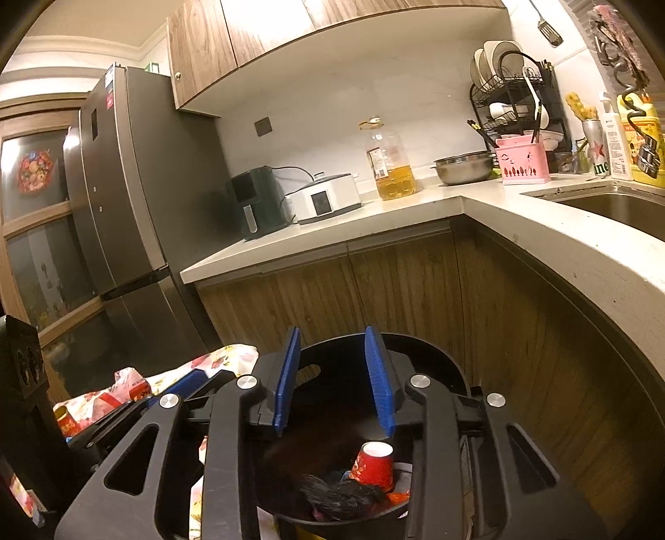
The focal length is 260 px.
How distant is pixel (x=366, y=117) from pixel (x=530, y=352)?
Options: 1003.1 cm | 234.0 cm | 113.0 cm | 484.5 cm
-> 113.0 cm
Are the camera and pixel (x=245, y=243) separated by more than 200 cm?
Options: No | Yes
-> No
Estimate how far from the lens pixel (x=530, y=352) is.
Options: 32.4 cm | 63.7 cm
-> 32.4 cm
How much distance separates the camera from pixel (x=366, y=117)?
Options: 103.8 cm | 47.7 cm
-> 103.8 cm
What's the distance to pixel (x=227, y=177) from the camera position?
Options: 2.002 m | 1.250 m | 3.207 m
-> 1.250 m
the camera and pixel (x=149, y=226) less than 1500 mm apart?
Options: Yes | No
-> Yes
